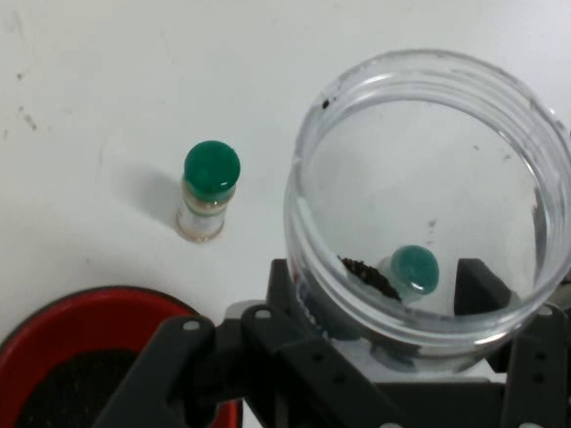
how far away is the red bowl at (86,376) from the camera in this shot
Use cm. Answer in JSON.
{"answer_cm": 40}

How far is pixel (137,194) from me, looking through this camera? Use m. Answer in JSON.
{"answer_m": 0.47}

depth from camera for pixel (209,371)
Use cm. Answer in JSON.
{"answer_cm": 13}

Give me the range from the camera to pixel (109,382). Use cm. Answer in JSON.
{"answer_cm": 40}

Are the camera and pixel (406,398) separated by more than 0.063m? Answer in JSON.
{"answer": true}

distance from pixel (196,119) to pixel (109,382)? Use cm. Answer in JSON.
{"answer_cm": 23}

